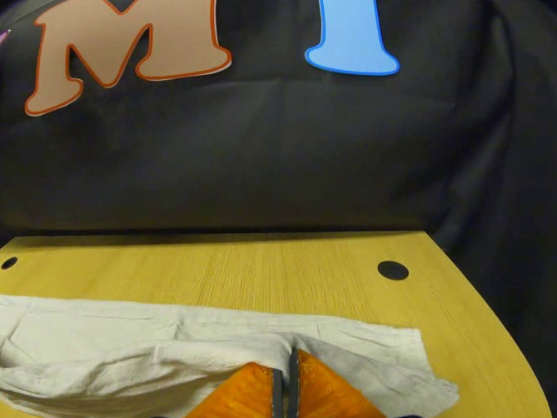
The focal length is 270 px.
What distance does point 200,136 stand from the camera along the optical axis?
0.38 meters

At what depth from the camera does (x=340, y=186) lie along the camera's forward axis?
0.45m

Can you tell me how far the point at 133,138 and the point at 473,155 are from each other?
646mm

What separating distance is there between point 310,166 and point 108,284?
1.289 feet

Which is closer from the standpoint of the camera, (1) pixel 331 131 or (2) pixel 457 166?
(1) pixel 331 131

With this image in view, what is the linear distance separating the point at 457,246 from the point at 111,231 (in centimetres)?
77.9

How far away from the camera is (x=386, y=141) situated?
0.42 metres

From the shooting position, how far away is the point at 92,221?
423mm

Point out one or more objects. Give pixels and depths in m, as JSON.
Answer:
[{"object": "trousers", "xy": [98, 344], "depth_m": 0.228}, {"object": "wooden desk", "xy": [248, 269], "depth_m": 0.410}]

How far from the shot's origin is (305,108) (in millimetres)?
381

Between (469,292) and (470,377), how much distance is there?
0.19 meters

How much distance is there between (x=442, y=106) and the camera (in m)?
0.40

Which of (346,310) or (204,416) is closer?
(204,416)

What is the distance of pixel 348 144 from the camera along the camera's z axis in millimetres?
412

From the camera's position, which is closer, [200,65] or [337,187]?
[200,65]

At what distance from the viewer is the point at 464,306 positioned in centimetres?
30.7

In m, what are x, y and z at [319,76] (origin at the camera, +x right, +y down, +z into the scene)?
(0.060, -0.234, 0.362)

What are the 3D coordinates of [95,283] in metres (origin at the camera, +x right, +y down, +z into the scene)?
(-0.305, 0.127, 0.350)
